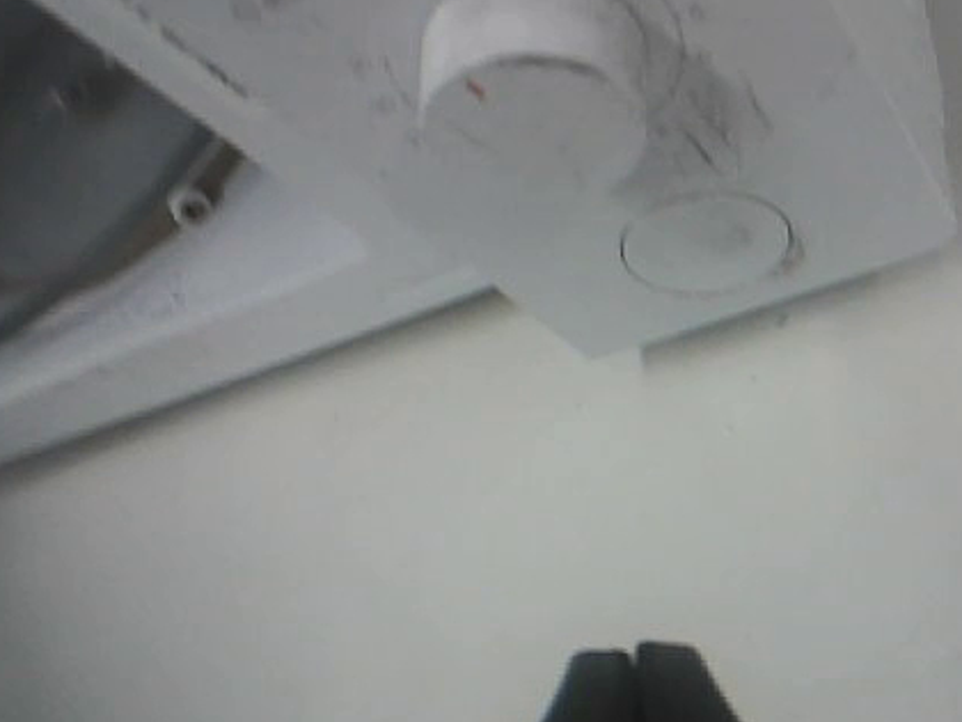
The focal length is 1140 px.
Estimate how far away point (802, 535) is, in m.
0.25
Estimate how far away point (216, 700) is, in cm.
32.1
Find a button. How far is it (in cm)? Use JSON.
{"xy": [699, 241], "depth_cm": 23.7}
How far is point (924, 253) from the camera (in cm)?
26.6
